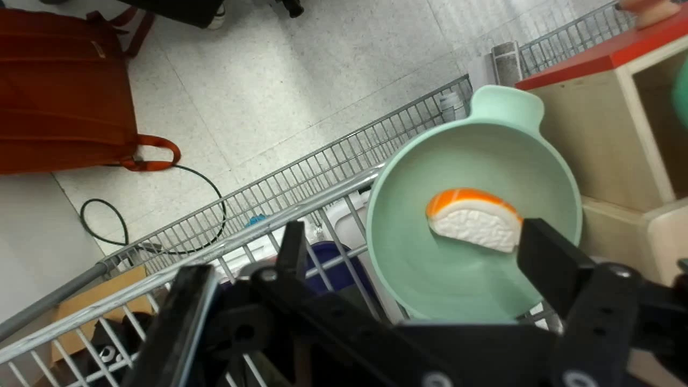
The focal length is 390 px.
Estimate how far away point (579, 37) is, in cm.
86.2
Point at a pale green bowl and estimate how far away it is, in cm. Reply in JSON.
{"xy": [413, 273], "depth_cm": 25.0}
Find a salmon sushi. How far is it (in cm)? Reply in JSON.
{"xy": [475, 224], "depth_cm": 24.0}
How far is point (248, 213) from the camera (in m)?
0.984
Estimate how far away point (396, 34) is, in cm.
92.2
